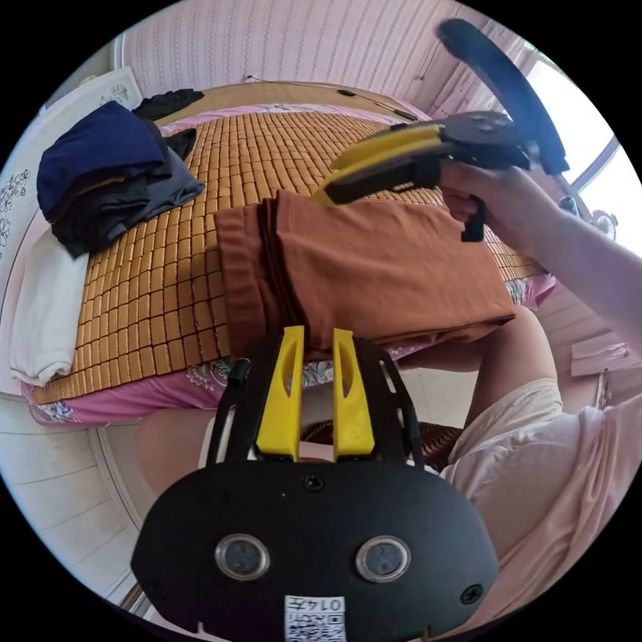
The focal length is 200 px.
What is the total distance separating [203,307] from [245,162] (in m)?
0.475

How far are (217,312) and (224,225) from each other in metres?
0.143

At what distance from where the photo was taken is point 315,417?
0.948 m

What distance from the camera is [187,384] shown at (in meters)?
0.286

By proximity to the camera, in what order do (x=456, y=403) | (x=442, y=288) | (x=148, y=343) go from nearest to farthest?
1. (x=148, y=343)
2. (x=442, y=288)
3. (x=456, y=403)

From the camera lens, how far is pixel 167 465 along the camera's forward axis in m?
0.229

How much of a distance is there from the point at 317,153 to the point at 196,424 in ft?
2.695

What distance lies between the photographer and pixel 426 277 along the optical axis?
374 millimetres

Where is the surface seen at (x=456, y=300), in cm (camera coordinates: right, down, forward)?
(29.5, -4.6, 37.1)

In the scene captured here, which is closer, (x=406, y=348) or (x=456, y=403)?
(x=406, y=348)

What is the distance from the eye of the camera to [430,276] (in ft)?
1.239

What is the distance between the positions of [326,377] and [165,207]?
55.8 cm

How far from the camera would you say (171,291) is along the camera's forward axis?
0.311 m

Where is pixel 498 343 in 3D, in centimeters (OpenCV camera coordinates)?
(53.0, 6.4, 44.8)

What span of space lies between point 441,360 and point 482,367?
0.967ft

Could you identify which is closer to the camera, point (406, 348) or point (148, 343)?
point (148, 343)

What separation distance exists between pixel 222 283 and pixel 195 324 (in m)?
0.087

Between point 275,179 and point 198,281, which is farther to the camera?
point 275,179

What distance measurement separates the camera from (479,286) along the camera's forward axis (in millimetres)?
405

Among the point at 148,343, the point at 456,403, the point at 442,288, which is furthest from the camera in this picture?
the point at 456,403

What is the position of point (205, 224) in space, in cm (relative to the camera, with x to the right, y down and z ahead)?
(-25.6, -21.6, 36.6)

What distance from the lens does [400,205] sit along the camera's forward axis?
41.0 cm

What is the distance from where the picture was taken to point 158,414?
0.873 feet
